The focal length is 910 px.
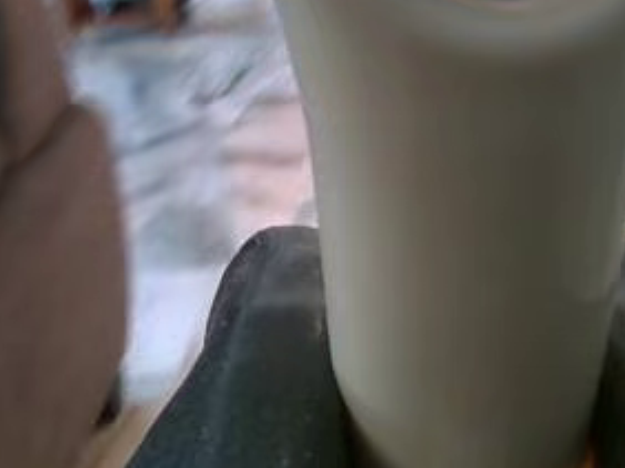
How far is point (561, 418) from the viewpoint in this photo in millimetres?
64

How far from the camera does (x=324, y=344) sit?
6.9 cm

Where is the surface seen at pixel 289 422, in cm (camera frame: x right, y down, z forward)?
(-0.2, 1.3, 6.2)

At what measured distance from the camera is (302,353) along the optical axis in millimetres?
67

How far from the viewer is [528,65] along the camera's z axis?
0.244 feet

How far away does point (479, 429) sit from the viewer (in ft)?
0.20

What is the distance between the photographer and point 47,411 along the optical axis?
3.220 ft

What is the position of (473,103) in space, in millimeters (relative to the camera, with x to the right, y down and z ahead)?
(14, -11, 76)

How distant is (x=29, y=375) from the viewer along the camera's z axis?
932 millimetres

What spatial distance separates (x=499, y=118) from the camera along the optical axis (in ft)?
0.25

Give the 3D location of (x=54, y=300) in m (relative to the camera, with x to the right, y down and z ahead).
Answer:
(-0.276, 0.071, 0.993)

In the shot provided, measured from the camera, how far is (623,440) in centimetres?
6.5
